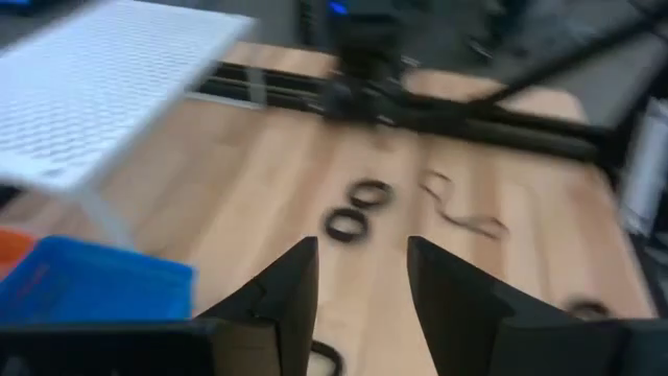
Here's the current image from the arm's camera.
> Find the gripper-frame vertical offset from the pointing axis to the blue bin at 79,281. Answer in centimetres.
Move 14.5 cm down.
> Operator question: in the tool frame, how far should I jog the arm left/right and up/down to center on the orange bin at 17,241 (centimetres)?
You'd move 31.4 cm left and 9.8 cm down.
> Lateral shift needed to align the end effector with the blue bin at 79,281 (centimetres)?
27.0 cm left, approximately.
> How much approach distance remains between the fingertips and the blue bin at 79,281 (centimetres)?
It's 18.9 cm.
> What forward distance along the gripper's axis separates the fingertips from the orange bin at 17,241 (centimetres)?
About 18.5 cm along the axis.
